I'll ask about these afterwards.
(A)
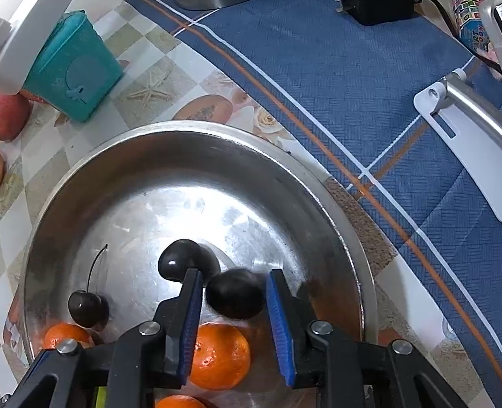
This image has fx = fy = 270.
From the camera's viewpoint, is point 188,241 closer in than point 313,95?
yep
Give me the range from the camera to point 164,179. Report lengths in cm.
17.3 cm
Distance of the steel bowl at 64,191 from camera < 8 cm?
nope
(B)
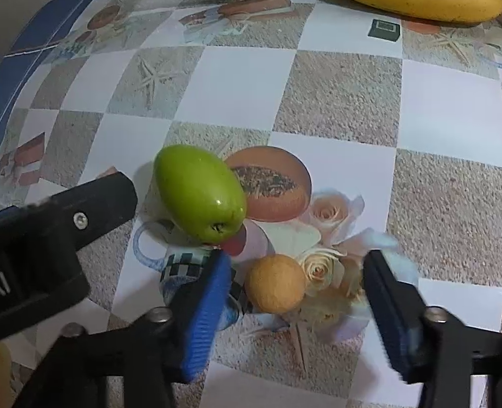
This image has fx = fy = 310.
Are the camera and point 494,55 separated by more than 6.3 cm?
yep
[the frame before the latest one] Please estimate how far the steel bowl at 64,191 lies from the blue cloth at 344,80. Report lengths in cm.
21.6 cm
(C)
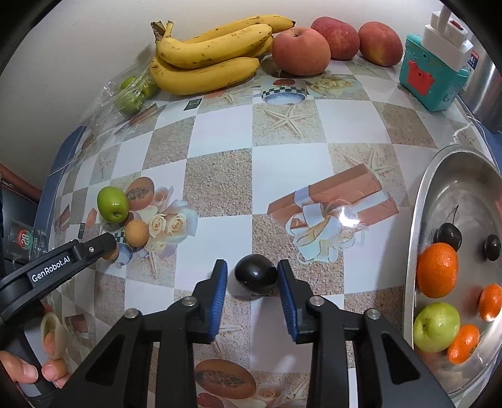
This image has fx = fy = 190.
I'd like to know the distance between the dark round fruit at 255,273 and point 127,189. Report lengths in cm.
18.3 cm
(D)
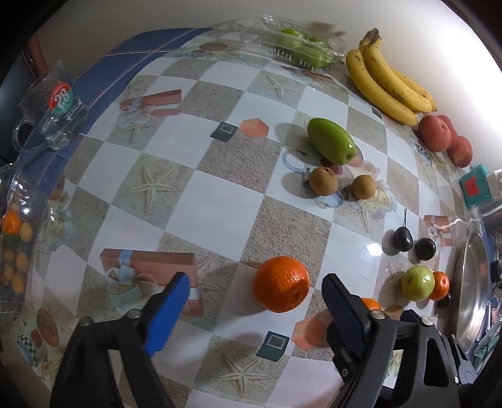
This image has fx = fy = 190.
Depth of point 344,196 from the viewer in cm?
17.7 cm
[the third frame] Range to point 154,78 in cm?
20.5 cm
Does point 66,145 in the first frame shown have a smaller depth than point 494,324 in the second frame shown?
nope
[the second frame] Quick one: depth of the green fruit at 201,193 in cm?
12.7 cm
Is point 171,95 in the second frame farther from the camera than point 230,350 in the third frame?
yep
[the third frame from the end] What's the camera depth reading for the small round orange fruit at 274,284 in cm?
11.7 cm
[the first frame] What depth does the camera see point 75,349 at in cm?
5.9 cm
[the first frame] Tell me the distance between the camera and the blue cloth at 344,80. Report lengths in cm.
17.7 cm
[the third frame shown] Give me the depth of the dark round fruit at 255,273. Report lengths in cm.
11.3 cm
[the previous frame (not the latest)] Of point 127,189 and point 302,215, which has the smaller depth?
point 302,215
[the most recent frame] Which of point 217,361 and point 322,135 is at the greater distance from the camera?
point 322,135
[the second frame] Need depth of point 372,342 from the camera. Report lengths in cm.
11.7 cm
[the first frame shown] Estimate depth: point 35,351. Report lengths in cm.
13.2 cm
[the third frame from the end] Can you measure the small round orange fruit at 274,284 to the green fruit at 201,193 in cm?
4.7 cm
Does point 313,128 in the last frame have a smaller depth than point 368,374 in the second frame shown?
nope
